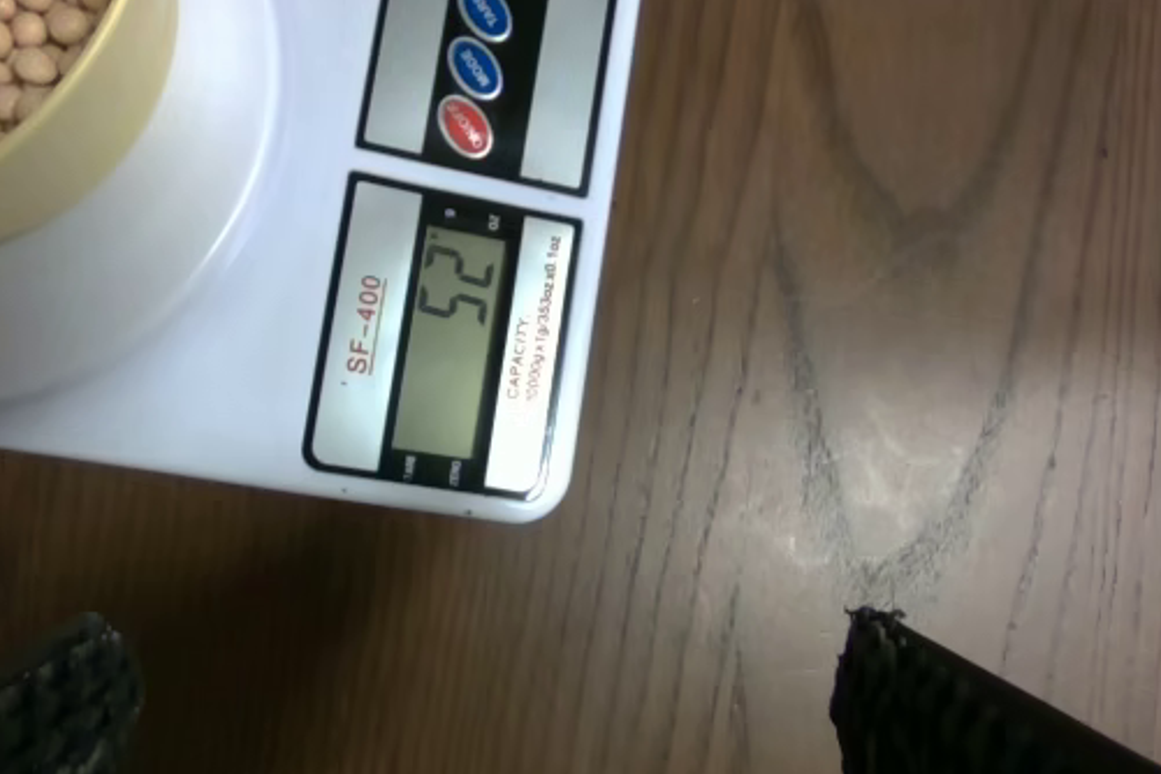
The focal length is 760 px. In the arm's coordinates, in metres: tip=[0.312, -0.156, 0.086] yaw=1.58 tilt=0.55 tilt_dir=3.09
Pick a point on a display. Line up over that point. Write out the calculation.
Display: pixel (453, 320)
Spot straight below the gripper: (470, 566)
Offset right in the picture ~ -0.005 m
Offset up in the picture ~ 0.059 m
Picture right, in the arm's axes = (cos(yaw), sin(yaw)) = (cos(1.58), sin(1.58)) = (-0.009, 1.000)
Picture up, in the arm's axes = (-sin(yaw), cos(yaw)) = (-1.000, -0.009)
Move = offset right * picture right + offset up * picture up = -0.005 * (-0.009, 1.000) + 0.059 * (-1.000, -0.009) = (-0.059, -0.006) m
Goal = tip + move = (0.312, -0.156) + (-0.059, -0.006) = (0.253, -0.162) m
Length of the move = sqrt((-0.059)**2 + (-0.006)**2) = 0.059 m
Lined up to begin with (within 0.02 m)? 0.059 >= 0.02, so no
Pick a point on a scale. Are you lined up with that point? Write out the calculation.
Scale: pixel (293, 320)
Spot straight below the gripper: (470, 566)
Offset right in the picture ~ -0.040 m
Offset up in the picture ~ 0.056 m
Picture right, in the arm's axes = (cos(yaw), sin(yaw)) = (cos(1.58), sin(1.58)) = (-0.009, 1.000)
Picture up, in the arm's axes = (-sin(yaw), cos(yaw)) = (-1.000, -0.009)
Move = offset right * picture right + offset up * picture up = -0.040 * (-0.009, 1.000) + 0.056 * (-1.000, -0.009) = (-0.056, -0.041) m
Goal = tip + move = (0.312, -0.156) + (-0.056, -0.041) = (0.256, -0.197) m
Length of the move = sqrt((-0.056)**2 + (-0.041)**2) = 0.069 m
Lined up (within 0.02 m)? 0.069 >= 0.02, so no
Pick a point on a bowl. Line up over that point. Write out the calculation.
Bowl: pixel (35, 174)
Spot straight below the gripper: (470, 566)
Offset right in the picture ~ -0.071 m
Offset up in the picture ~ 0.070 m
Picture right, in the arm's axes = (cos(yaw), sin(yaw)) = (cos(1.58), sin(1.58)) = (-0.009, 1.000)
Picture up, in the arm's axes = (-sin(yaw), cos(yaw)) = (-1.000, -0.009)
Move = offset right * picture right + offset up * picture up = -0.071 * (-0.009, 1.000) + 0.070 * (-1.000, -0.009) = (-0.069, -0.072) m
Goal = tip + move = (0.312, -0.156) + (-0.069, -0.072) = (0.243, -0.228) m
Length of the move = sqrt((-0.069)**2 + (-0.072)**2) = 0.100 m
Lined up to begin with (within 0.02 m)? 0.100 >= 0.02, so no
